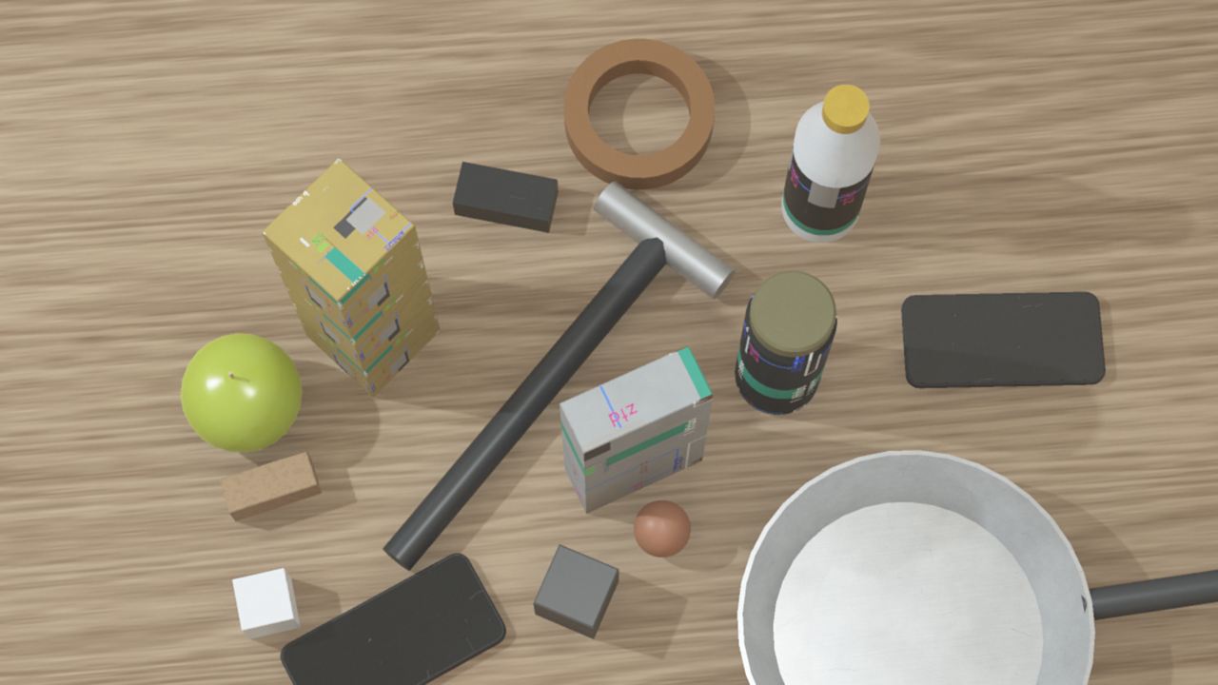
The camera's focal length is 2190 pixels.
What's the straight distance from the jar at (785, 342) over to the surface at (920, 264)? I need it in m. Round it. 0.2 m
The block at (266, 603) closer than 1 m to the lens? nope
Estimate the real-world distance between the surface at (711, 120) and the box at (355, 276). I need it in m. Round it. 0.4 m
Would the jar at (785, 342) be more than 4 m from the camera in this shot? nope
What is the depth value of the box at (355, 276)? I need it in m. Round it. 1.4 m
